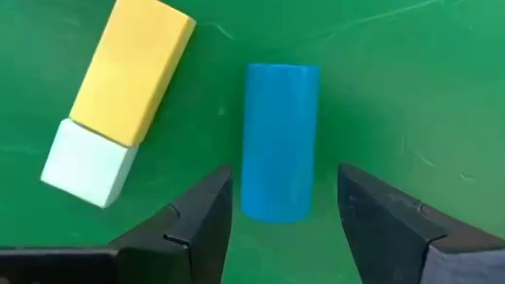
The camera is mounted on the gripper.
to line up with the gripper, the yellow block near (148, 30) should go in the frame to the right.
For the yellow block near (148, 30) to get to the blue block near (282, 85), it must be dragged across the image to the right.
The vertical direction in the picture that takes the blue block near (282, 85) to the yellow block near (148, 30) is up.
